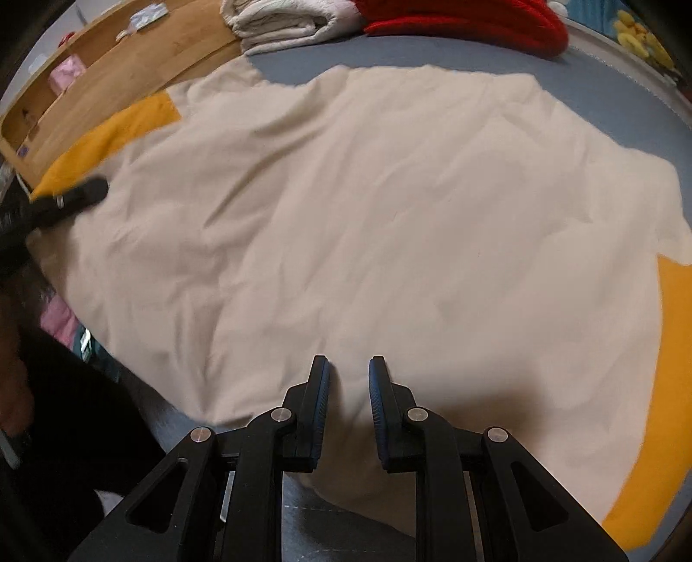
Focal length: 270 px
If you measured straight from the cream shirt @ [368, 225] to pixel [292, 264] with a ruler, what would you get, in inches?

Roughly 1.9 inches in a straight line.

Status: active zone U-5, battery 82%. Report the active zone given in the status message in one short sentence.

The active zone is U-5.

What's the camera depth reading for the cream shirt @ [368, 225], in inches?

6.0 inches from the camera.

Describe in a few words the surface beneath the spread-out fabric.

A blue-grey padded or cloth-covered surface.

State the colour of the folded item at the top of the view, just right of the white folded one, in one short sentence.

The folded item is red.

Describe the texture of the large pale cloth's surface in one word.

Wrinkled

